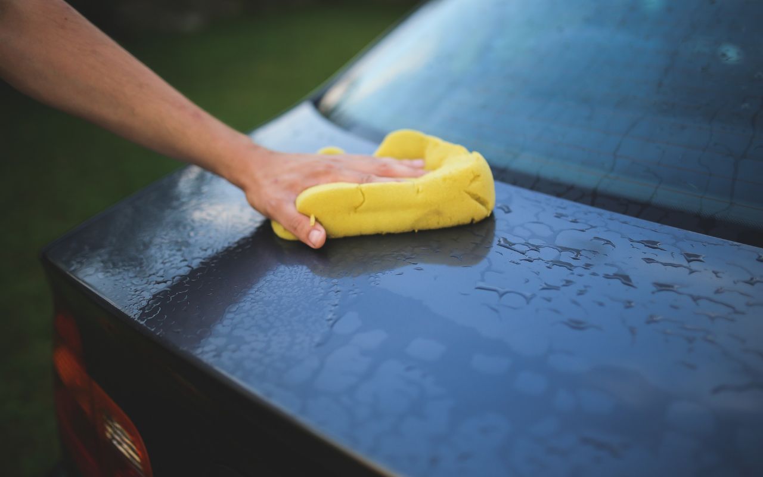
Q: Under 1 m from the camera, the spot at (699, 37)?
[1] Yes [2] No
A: [1] Yes
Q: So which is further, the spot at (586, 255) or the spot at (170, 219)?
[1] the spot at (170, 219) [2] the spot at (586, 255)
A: [1] the spot at (170, 219)
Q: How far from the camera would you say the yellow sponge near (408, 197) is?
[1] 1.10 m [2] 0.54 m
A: [2] 0.54 m
